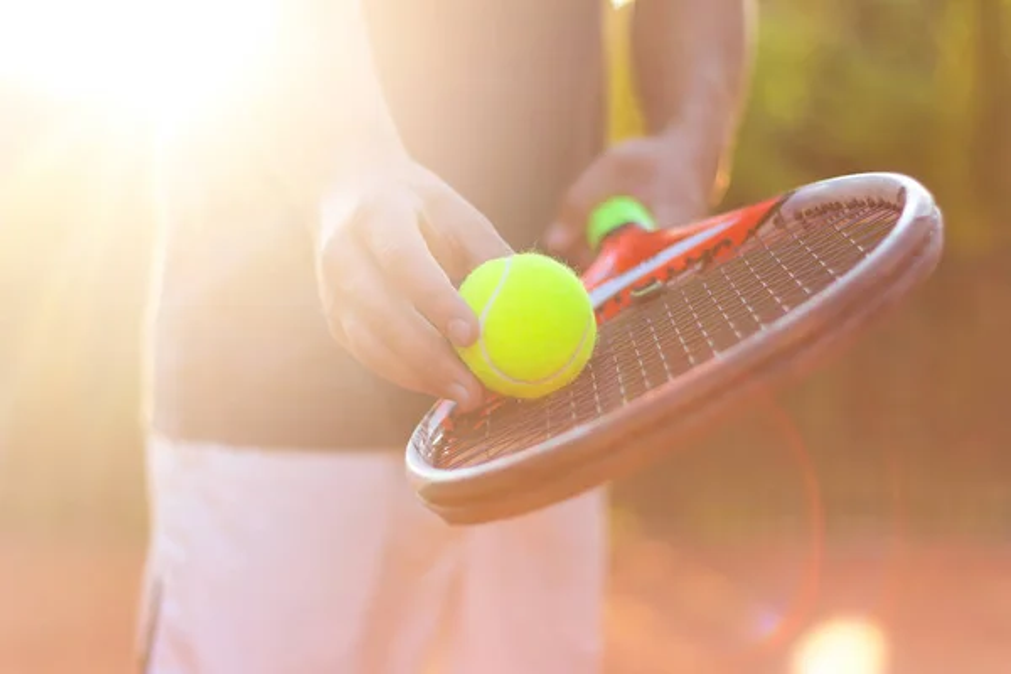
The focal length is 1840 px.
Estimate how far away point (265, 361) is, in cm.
89.4
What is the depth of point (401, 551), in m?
0.914
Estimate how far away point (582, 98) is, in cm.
99.6
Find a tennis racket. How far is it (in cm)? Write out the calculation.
Pixel: (684, 341)
Edge pixels: (422, 497), (927, 194)
Apparent size = sqrt((927 - 422)^2 + (497 - 194)^2) = 589 px
Actual size ≈ 26.3 cm
Depth = focal length * actual size / apparent size = 1840 * 26.3 / 589 = 82.2 cm
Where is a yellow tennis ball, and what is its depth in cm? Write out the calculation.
Pixel: (528, 326)
Edge pixels: (519, 253), (538, 396)
Apparent size = sqrt((538 - 519)^2 + (396 - 253)^2) = 144 px
Actual size ≈ 6.6 cm
Depth = focal length * actual size / apparent size = 1840 * 6.6 / 144 = 84.3 cm
